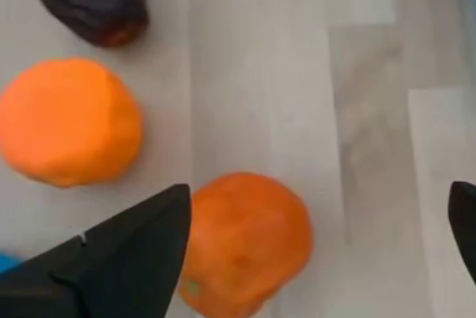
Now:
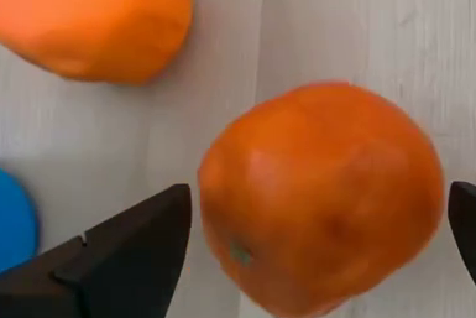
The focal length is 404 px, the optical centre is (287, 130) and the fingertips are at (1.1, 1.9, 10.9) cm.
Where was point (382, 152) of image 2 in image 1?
[269, 216]
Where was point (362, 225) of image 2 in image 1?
[260, 259]
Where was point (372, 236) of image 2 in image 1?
[266, 265]
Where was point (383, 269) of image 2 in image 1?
[278, 281]
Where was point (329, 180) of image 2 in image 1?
[237, 236]
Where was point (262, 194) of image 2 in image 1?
[204, 248]
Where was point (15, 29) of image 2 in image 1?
[28, 161]
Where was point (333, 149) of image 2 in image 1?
[239, 218]
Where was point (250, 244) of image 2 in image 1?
[200, 275]
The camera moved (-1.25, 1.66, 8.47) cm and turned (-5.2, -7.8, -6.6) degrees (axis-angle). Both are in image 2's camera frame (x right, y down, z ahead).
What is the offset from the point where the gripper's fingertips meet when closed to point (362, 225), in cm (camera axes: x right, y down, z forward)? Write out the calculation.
In image 1: (260, 259)
Lens distortion: small
Without the rotation = (260, 259) rotated by (5.2, 7.8, 6.6) degrees = (303, 219)
Shift in x = 303 - 362 = -59 px
Pixels from centre = 303 - 287 = 16 px
Depth = (focal length × move right - pixels from centre × move ahead) / shift = (404 × (-1.25) - 16 × 8.47) / (-59) = (-505 - 135.52) / (-59) = -640.52 / (-59) = 10.9 cm
Right of the camera = (x - centre x) × depth / focal length = (362 - 287) × 10.9 / 404 = 2.0 cm
Down from the camera = (y - centre y) × depth / focal length = (225 - 130) × 10.9 / 404 = 2.6 cm
From the fingertips = (right, down, depth) - fingertips = (2.0, 2.6, 10.9) - (1.1, 1.9, 10.9) = (0.9, 0.7, 0.0) cm
Between the fingers? yes
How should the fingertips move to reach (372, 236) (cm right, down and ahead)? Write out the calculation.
In image 1: (266, 265)
Lens distortion: small
Without the rotation = (266, 265) rotated by (5.2, 7.8, 6.6) degrees = (308, 225)
Shift in x = 308 - 372 = -64 px
Pixels from centre = 308 - 287 = 21 px
Depth = (focal length × move right - pixels from centre × move ahead) / shift = (404 × (-1.25) - 21 × 8.47) / (-64) = (-505 - 177.87) / (-64) = -682.87 / (-64) = 10.7 cm
Right of the camera = (x - centre x) × depth / focal length = (372 - 287) × 10.7 / 404 = 2.3 cm
Down from the camera = (y - centre y) × depth / focal length = (236 - 130) × 10.7 / 404 = 2.8 cm
From the fingertips = (right, down, depth) - fingertips = (2.3, 2.8, 10.7) - (1.1, 1.9, 10.9) = (1.2, 0.9, -0.2) cm
Between the fingers? yes
